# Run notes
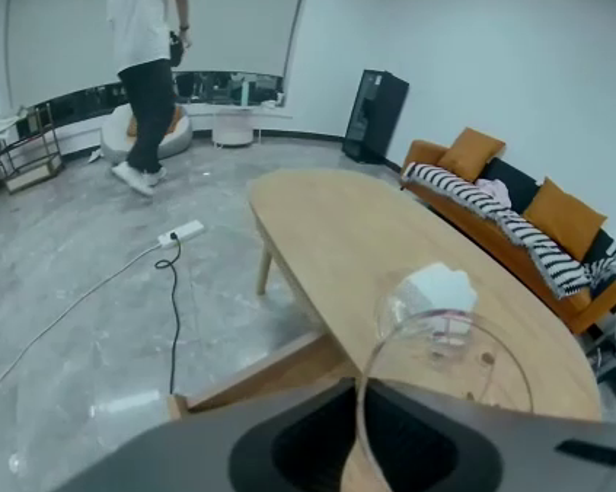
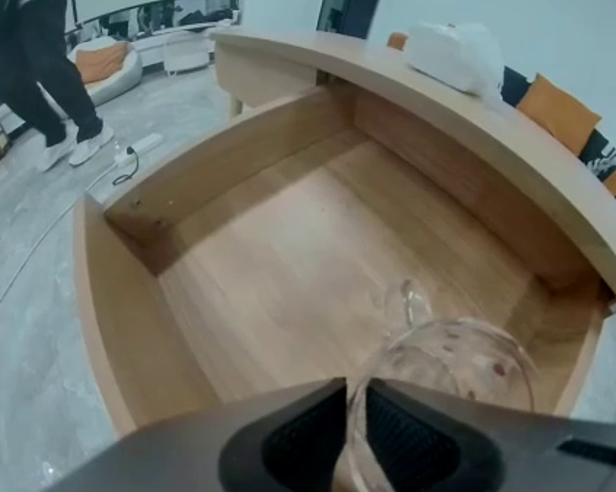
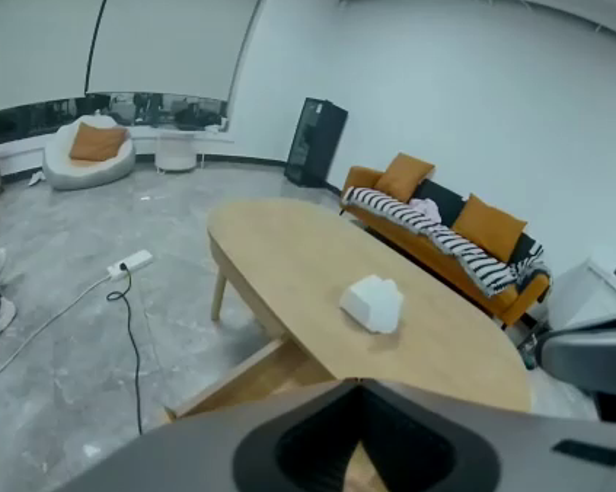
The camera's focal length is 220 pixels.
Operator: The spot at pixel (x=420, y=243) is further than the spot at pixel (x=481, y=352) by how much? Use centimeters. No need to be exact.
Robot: around 100 cm
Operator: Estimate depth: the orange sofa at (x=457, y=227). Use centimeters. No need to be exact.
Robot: around 144 cm
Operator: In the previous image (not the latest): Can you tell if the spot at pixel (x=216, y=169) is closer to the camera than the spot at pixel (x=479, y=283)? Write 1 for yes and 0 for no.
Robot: 0
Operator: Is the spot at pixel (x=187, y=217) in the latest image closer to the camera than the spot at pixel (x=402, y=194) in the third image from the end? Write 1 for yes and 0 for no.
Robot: 0
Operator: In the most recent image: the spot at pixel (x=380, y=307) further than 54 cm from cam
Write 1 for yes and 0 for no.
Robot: 0
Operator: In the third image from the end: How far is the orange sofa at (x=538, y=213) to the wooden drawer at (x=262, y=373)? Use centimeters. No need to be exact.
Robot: around 174 cm
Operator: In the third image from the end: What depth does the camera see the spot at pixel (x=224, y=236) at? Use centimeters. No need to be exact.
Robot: around 112 cm
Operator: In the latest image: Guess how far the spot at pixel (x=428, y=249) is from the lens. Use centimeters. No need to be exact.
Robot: around 131 cm
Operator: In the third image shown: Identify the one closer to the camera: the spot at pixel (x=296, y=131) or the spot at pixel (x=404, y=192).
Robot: the spot at pixel (x=404, y=192)
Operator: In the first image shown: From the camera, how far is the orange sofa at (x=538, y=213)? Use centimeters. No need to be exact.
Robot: around 95 cm
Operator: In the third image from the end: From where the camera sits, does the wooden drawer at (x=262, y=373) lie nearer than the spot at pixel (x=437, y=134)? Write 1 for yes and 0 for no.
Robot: 1
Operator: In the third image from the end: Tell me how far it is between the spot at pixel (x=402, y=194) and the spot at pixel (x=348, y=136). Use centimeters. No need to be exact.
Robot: around 220 cm
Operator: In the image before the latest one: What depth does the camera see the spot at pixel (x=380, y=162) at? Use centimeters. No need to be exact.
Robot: around 24 cm
